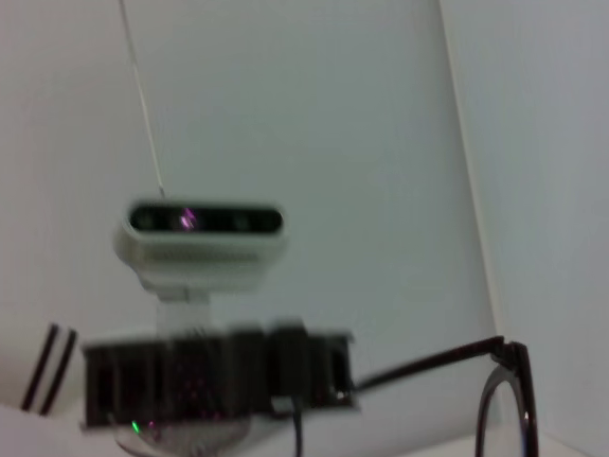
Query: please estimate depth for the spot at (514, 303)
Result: roughly 0.796 meters
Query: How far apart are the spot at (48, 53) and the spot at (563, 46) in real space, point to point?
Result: roughly 0.547 meters
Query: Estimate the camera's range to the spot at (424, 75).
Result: roughly 0.835 meters
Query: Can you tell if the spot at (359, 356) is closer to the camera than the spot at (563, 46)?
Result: no
